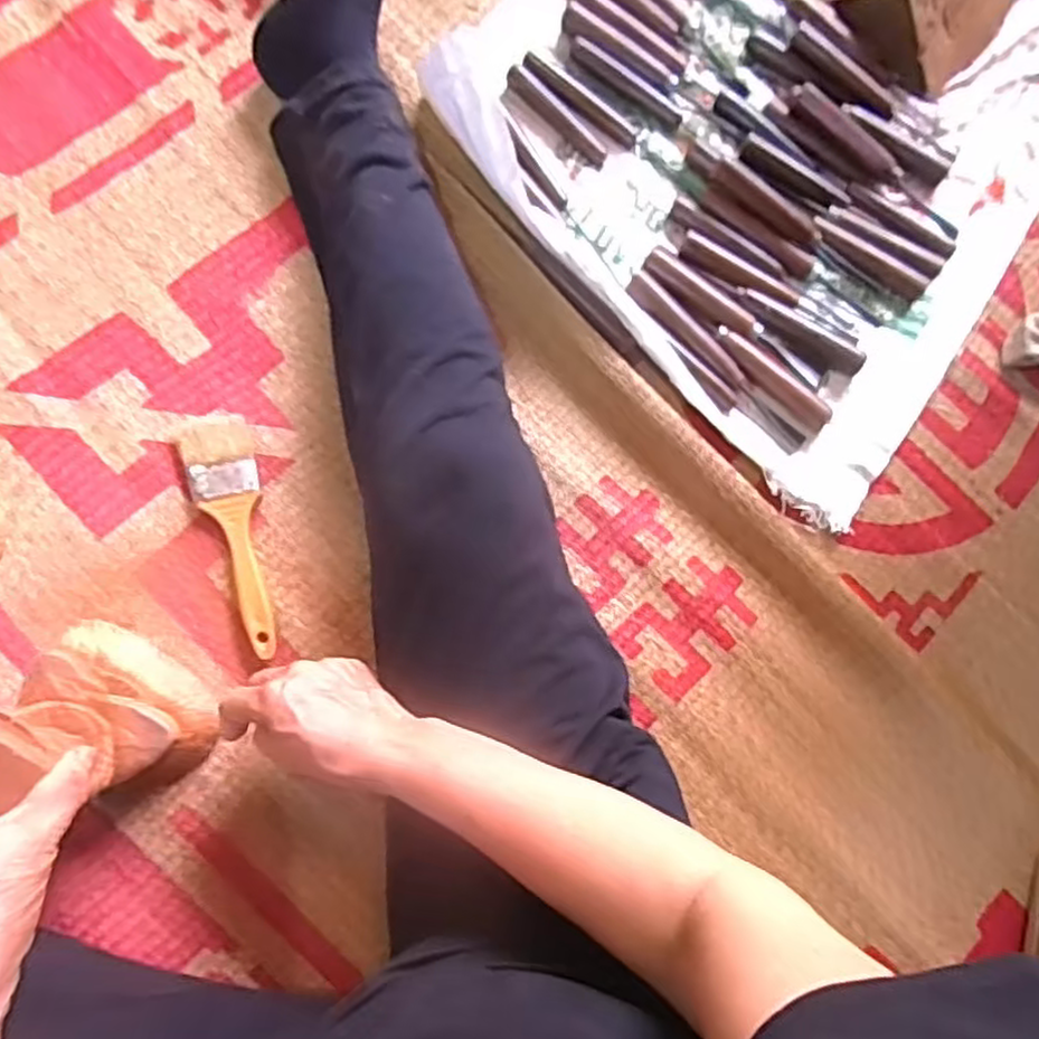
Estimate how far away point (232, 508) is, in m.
0.562
